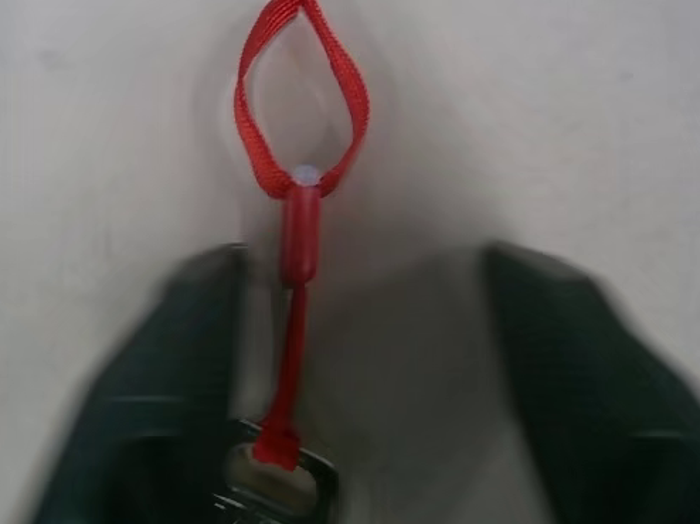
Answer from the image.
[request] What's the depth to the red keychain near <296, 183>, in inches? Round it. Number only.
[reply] 4
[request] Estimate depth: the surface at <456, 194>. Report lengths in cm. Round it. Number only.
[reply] 11
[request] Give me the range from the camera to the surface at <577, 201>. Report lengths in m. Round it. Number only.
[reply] 0.11
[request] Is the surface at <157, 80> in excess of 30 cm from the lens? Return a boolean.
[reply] false
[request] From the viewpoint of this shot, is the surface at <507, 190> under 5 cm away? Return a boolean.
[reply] false
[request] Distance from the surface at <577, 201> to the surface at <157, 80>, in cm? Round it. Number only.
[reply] 9
